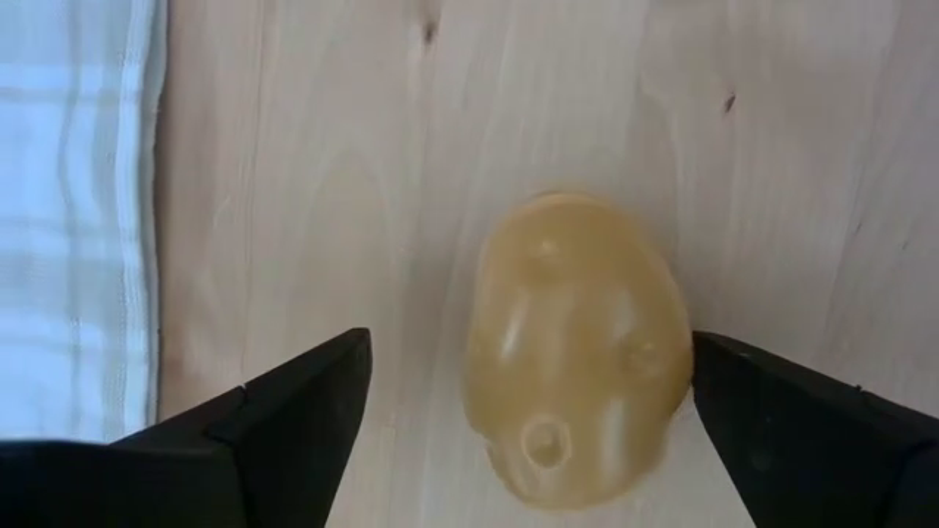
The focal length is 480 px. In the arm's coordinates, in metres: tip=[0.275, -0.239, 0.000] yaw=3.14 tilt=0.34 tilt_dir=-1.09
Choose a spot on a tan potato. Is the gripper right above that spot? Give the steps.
Tan potato: pixel (578, 348)
Where the gripper would land: (517, 351)
Error right in the picture ≈ 0.013 m
Error up in the picture ≈ 0.006 m
Picture right, in the arm's axes = (cos(yaw), sin(yaw)) = (cos(3.14), sin(3.14)) = (-1.000, 0.002)
Picture up, in the arm's axes = (-sin(yaw), cos(yaw)) = (-0.002, -1.000)
Move = error right × picture right + error up × picture up = 0.013 × (-1.000, 0.002) + 0.006 × (-0.002, -1.000) = (-0.013, -0.006) m
Goal = tip + move = (0.275, -0.239) + (-0.013, -0.006) = (0.262, -0.245) m
Distance to move = √((-0.013)² + (-0.006)²) = 0.014 m
Lined up (within 0.02 m)? 0.014 < 0.02, so yes
